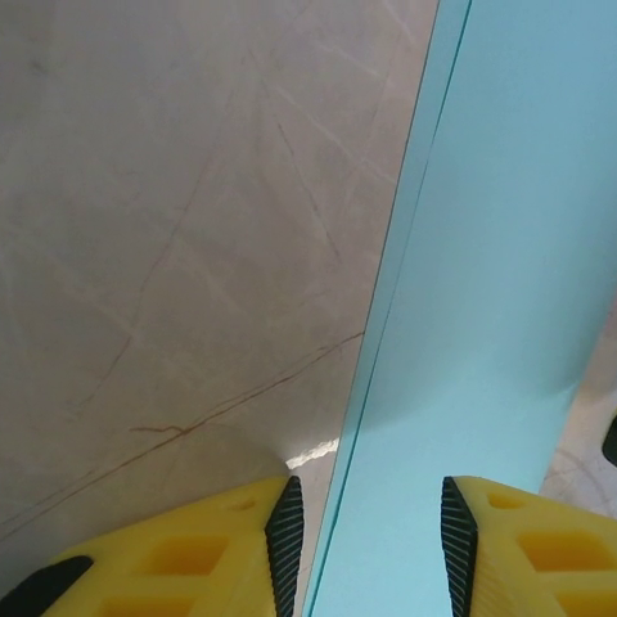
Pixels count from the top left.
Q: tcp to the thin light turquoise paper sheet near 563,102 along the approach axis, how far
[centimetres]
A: Approx. 4.0 centimetres.
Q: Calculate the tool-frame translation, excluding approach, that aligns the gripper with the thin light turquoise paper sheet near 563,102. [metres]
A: Move the gripper 0.039 metres right and 0.066 metres up.
